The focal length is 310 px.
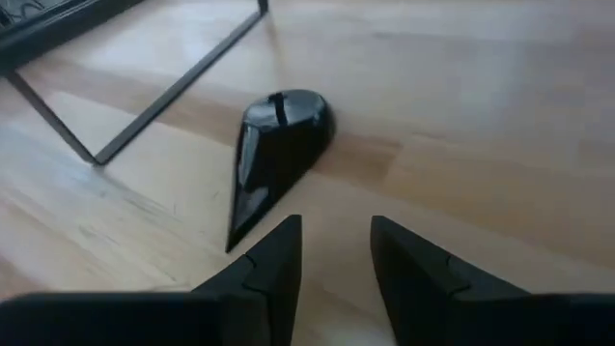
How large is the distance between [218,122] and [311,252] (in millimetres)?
92

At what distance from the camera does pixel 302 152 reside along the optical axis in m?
0.133

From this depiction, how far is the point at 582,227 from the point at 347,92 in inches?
4.26

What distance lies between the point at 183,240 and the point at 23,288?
0.226 feet

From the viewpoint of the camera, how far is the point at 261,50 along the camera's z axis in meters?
0.209

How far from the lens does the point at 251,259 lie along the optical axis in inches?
2.81

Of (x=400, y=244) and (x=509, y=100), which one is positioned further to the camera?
(x=509, y=100)

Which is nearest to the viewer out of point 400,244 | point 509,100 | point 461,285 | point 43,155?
point 461,285

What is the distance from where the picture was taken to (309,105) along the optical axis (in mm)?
146

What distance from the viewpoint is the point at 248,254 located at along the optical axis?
74 millimetres

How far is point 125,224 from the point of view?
0.442 feet

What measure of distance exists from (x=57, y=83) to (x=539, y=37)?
331 millimetres

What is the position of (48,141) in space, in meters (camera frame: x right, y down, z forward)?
(-0.162, -0.020, 0.193)

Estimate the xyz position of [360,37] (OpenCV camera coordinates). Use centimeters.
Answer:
(3.3, -8.4, 19.4)

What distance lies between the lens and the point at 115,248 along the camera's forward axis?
0.418 ft

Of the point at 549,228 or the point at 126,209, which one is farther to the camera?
the point at 126,209

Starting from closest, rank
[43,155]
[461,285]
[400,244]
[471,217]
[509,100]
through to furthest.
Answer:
[461,285]
[400,244]
[471,217]
[509,100]
[43,155]

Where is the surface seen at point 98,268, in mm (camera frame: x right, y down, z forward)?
(-83, 38, 123)

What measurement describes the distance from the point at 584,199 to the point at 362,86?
0.101 metres

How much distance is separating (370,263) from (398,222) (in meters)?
0.017

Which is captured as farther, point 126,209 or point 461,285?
point 126,209

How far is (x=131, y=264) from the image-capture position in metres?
0.121

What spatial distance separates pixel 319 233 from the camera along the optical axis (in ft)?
0.367
